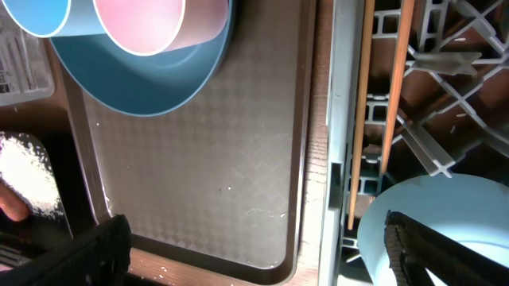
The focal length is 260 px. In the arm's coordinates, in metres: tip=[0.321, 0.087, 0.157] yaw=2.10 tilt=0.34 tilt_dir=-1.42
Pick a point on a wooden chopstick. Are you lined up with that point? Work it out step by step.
Wooden chopstick: pixel (403, 46)
Where the gripper would land: (307, 129)
Offset right in the image ≈ 0.063 m
Offset up in the image ≈ 0.072 m
Image right, in the arm's axes = (cos(yaw), sin(yaw)) = (cos(2.10), sin(2.10)) = (-0.505, 0.863)
Image up, in the arm's axes = (-sin(yaw), cos(yaw)) = (-0.863, -0.505)
Move = offset right × image right + offset up × image up = 0.063 × (-0.505, 0.863) + 0.072 × (-0.863, -0.505) = (-0.094, 0.018) m
Target = tip + move = (0.321, 0.087) + (-0.094, 0.018) = (0.227, 0.105) m
Distance to move = √((-0.094)² + 0.018²) = 0.096 m
Lined up (within 0.02 m)? 0.096 ≥ 0.02, so no
